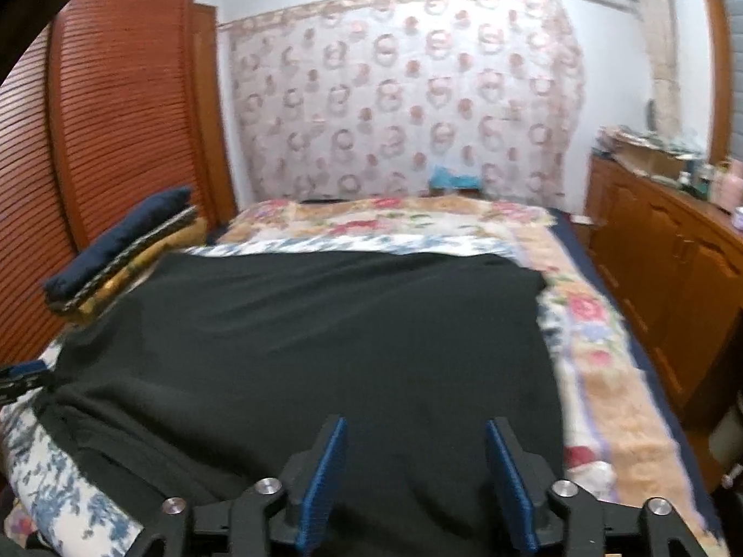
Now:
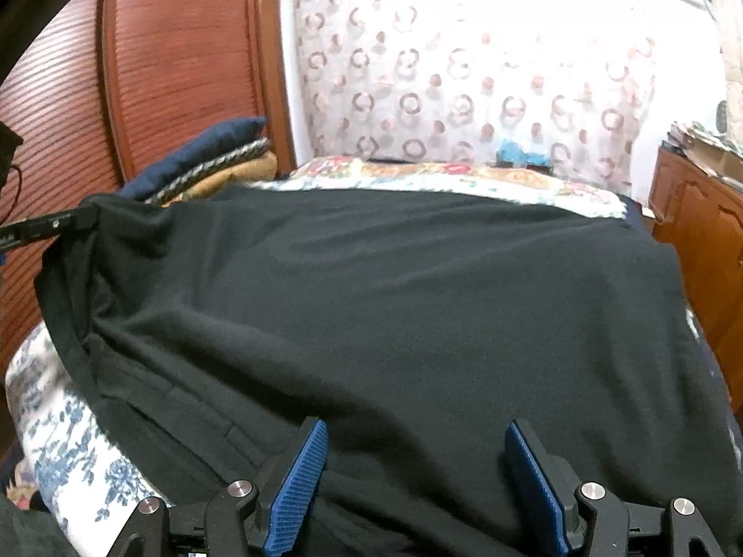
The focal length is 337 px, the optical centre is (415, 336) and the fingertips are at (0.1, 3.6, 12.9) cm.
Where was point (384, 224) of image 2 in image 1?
[282, 289]
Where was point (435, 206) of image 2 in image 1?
[326, 267]
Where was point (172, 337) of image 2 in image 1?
[126, 401]
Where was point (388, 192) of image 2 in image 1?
[290, 255]
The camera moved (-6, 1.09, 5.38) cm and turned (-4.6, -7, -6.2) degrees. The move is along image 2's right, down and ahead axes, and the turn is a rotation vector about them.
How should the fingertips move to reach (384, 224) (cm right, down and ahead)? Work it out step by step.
Same point in image 1: (282, 289)
Lens distortion: too large to triangulate
Estimated depth ≈ 25.9 cm
Right of the camera ≈ -2.5 cm
Down from the camera ≈ -9.0 cm
From the fingertips = (right, down, depth) - fingertips = (-2.5, -9.0, 25.9) - (0.1, 3.6, 12.9) = (-2.6, -12.6, 13.0) cm
Between the fingers? no
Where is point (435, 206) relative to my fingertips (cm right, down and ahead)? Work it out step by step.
Same point in image 1: (326, 267)
Lens distortion: too large to triangulate
Estimated depth ≈ 28.3 cm
Right of the camera ≈ 1.7 cm
Down from the camera ≈ -11.6 cm
From the fingertips = (right, down, depth) - fingertips = (1.7, -11.6, 28.3) - (0.1, 3.6, 12.9) = (1.6, -15.2, 15.4) cm
Between the fingers? no
